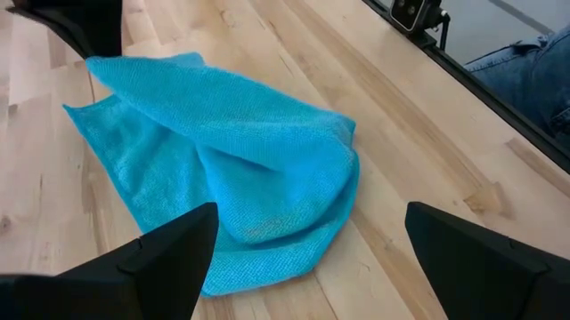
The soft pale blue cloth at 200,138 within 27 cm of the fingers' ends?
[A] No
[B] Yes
B
